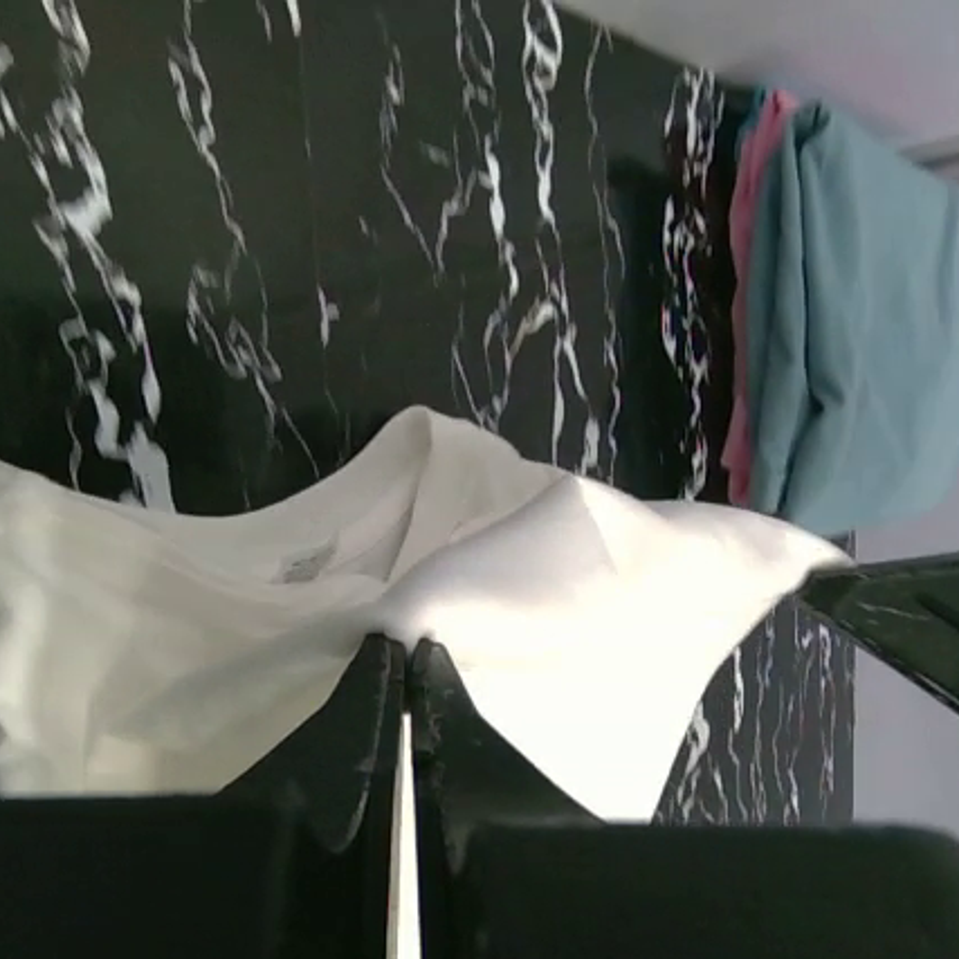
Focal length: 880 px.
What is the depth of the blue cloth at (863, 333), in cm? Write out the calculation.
True size ≈ 21.0 cm
Edge pixels: (863, 131), (863, 524)
Apparent size = 524 − 131 = 393 px
Distance = focal length × true size ÷ apparent size = 880 × 21.0 ÷ 393 = 47.0 cm
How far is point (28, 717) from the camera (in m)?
0.213
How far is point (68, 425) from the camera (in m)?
0.226
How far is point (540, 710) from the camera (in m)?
0.182
